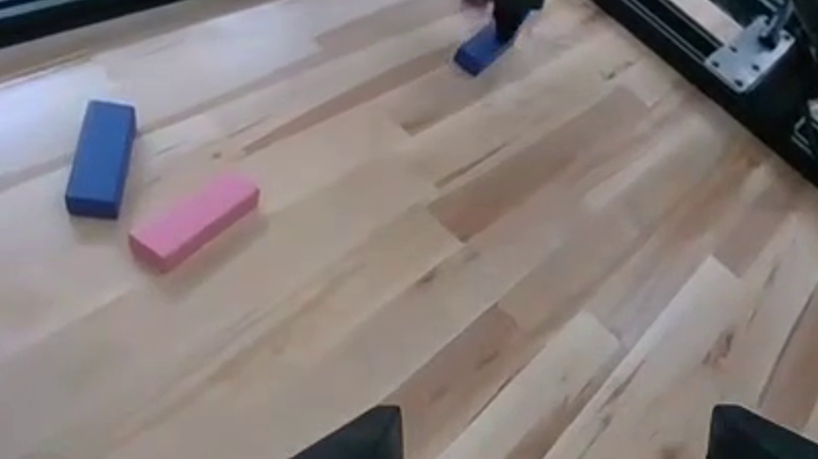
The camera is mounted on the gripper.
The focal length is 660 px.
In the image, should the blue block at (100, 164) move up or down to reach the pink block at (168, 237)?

Down.

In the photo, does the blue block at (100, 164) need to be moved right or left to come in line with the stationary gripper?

Right.

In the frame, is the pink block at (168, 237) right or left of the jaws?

Left.

